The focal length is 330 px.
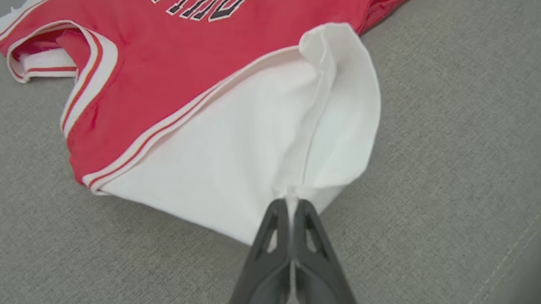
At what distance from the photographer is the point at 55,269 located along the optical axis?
0.192m

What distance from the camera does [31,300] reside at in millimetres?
186

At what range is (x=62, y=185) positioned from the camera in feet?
0.723

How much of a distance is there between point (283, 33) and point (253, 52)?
26 millimetres

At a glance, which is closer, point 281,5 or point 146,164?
point 146,164

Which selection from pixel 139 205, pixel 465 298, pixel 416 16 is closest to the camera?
pixel 465 298

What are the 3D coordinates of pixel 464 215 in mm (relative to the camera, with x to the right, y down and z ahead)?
(116, 38, 183)

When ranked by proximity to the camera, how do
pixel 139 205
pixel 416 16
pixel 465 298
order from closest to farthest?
pixel 465 298
pixel 139 205
pixel 416 16

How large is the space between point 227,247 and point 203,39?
15.2cm

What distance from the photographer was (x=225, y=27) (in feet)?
0.824

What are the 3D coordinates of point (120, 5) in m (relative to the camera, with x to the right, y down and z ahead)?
(-0.115, -0.112, 0.272)

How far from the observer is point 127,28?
0.852 ft

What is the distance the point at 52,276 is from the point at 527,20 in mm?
371

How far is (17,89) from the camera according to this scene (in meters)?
0.283

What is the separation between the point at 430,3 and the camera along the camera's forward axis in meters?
0.254

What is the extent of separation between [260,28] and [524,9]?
20.7 cm

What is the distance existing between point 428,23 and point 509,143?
10.7cm

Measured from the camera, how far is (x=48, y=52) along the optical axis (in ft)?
0.916

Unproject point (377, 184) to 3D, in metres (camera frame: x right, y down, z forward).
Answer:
(0.064, 0.020, 0.193)

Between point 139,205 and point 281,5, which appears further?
point 281,5

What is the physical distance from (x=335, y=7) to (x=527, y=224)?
0.648ft

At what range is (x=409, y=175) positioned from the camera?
194mm

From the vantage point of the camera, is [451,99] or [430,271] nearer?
[430,271]
